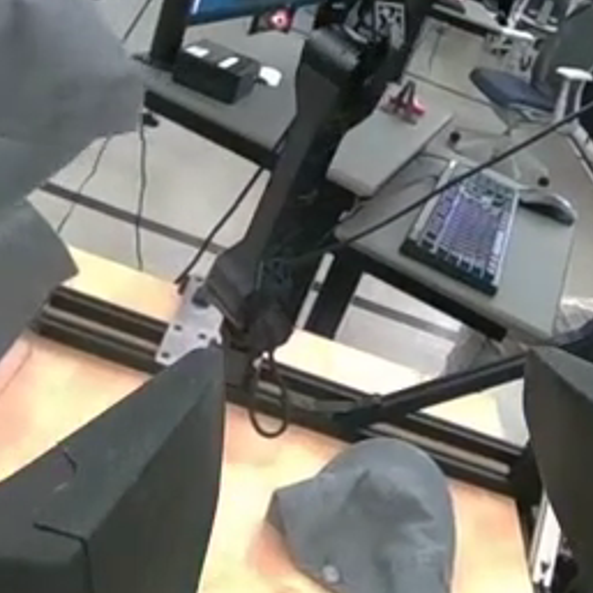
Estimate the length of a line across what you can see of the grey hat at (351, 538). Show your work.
Real span ≈ 17.2 cm
Edge pixels: (280, 540), (456, 536)
Span in the image = √((456 − 280)² + (540 − 536)²) = 176 px
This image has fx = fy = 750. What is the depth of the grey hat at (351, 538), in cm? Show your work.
Depth = focal length × real span / span in the image = 750 × 17.2 / 176 = 73.3 cm
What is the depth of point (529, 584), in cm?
75.4
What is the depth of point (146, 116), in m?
1.254
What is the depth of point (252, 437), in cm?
80.4
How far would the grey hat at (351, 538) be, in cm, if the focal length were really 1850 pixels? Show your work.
Depth = focal length × real span / span in the image = 1850 × 17.2 / 176 = 180.8 cm
